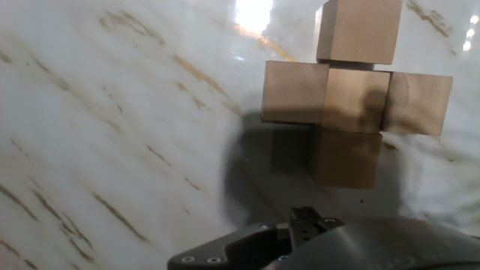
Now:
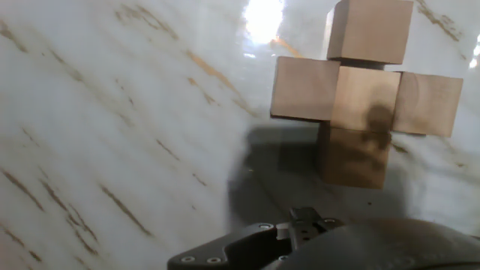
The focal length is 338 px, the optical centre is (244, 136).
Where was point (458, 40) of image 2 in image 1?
[448, 35]
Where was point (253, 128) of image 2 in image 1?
[245, 131]
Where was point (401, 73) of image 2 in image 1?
[391, 73]
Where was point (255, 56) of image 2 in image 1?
[243, 59]
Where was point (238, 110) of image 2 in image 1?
[229, 113]
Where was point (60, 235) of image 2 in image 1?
[55, 243]
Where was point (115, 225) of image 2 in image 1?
[109, 232]
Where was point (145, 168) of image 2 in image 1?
[137, 174]
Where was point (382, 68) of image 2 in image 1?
[371, 68]
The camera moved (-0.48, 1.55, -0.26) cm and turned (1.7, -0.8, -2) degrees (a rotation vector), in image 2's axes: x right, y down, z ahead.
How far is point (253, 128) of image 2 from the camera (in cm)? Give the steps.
Same point in image 1: (245, 131)
Lens distortion: small
With the camera's turn undone = (245, 131) rotated by (-1.7, 0.8, 2) degrees = (250, 141)
Parallax in y = 141 - 128 = 13 px
Pixels from centre = 141 - 136 = 5 px
Depth = (focal length * move down - pixels from centre * move ahead) / parallax = (338 * 1.55 - 5 * (-0.26)) / 13 = (523.9 - (-1.3)) / 13 = 525.2 / 13 = 40.4 cm
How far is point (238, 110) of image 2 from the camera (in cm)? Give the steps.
Same point in image 1: (229, 113)
Lens distortion: small
With the camera's turn undone = (229, 113) rotated by (-1.7, 0.8, 2) degrees = (234, 123)
Parallax in y = 123 - 110 = 13 px
Pixels from centre = 123 - 136 = -13 px
Depth = (focal length * move down - pixels from centre * move ahead) / parallax = (338 * 1.55 - (-13) * (-0.26)) / 13 = (523.9 - 3.38) / 13 = 520.52 / 13 = 40.0 cm
